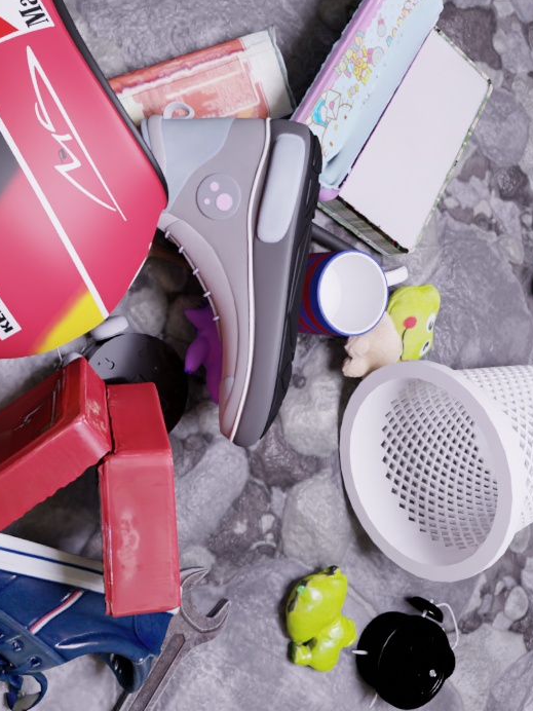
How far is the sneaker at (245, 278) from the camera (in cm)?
74.3
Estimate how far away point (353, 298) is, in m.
0.82
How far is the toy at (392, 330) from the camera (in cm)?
88.5
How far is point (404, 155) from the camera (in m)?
0.87
